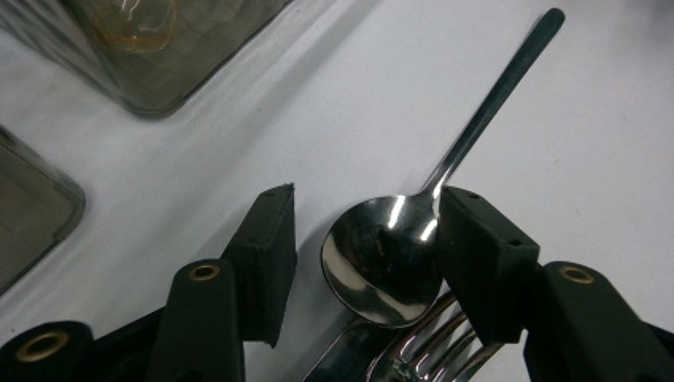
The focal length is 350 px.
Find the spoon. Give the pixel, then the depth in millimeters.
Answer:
(398, 242), 93 millimeters

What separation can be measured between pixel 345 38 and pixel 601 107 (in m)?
0.121

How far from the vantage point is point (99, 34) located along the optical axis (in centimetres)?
8.5

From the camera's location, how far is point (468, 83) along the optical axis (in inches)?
5.85

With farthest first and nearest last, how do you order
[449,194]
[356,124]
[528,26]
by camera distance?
[528,26]
[356,124]
[449,194]

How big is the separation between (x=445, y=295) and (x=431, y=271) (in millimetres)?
12

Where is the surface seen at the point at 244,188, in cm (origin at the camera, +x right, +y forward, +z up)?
(-3.1, 11.5, 0.1)

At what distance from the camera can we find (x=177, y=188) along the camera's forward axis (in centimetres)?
11.1

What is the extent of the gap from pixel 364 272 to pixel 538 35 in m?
0.154

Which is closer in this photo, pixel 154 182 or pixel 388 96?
pixel 154 182

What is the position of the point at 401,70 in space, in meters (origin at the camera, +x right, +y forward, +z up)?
(0.027, 0.145, 0.051)

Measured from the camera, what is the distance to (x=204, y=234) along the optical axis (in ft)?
0.351

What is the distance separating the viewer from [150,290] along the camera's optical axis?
99mm

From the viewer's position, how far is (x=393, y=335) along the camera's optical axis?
0.091 m

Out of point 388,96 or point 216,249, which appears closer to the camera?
point 216,249

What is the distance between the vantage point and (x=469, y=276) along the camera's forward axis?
3.00 inches

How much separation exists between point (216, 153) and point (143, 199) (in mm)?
27

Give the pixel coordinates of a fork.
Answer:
(429, 354)

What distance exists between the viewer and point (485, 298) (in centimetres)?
6.9
